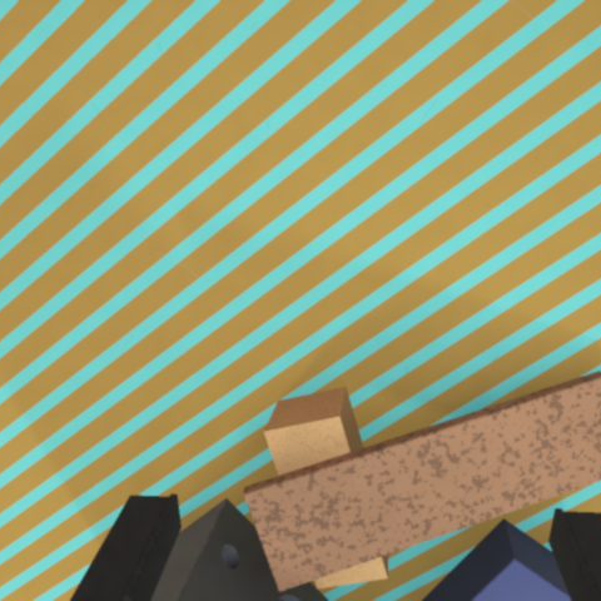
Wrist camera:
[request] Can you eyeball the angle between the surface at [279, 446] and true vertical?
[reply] 90 degrees.
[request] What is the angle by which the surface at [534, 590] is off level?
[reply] 0 degrees.
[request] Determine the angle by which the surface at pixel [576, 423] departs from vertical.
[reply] 76 degrees.
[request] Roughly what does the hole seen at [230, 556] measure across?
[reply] 1.0 centimetres.
